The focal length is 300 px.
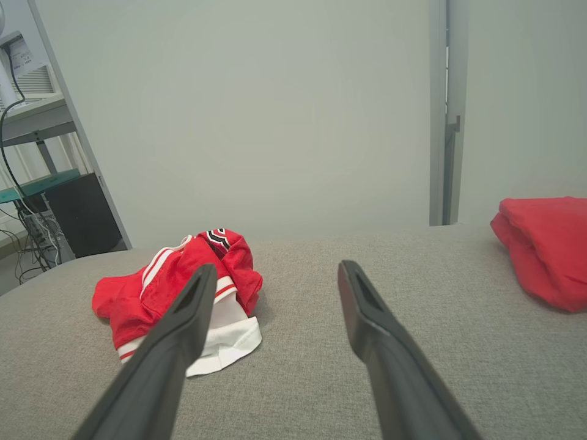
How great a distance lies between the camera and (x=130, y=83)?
799 millimetres

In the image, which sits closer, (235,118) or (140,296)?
(140,296)

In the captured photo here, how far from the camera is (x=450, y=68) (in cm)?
67.0

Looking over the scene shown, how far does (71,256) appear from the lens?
148.5cm

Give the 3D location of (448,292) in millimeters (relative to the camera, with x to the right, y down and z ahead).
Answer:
(162, 77, 321)

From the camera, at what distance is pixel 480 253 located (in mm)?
389

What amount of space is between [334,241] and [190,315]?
0.42 metres

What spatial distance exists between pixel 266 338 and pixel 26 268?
2.25 meters

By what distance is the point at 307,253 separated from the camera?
45.9 cm

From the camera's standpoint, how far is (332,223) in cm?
83.9

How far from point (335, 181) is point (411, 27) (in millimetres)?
351

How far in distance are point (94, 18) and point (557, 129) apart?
3.607 ft

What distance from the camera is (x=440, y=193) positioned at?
0.76m

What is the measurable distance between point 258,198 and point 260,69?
316 mm

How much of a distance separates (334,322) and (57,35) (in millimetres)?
1015

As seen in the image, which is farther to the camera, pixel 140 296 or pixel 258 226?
pixel 258 226

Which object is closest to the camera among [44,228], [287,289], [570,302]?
[570,302]

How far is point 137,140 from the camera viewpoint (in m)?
0.86

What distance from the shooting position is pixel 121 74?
2.601 ft

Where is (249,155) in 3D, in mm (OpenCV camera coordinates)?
(-118, -169, 813)

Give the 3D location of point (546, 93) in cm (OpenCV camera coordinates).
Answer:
(51.0, -25.6, 64.6)

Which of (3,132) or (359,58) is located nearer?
(359,58)

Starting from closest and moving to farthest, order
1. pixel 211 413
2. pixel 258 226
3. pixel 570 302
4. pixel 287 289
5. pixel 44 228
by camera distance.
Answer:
pixel 211 413, pixel 570 302, pixel 287 289, pixel 258 226, pixel 44 228
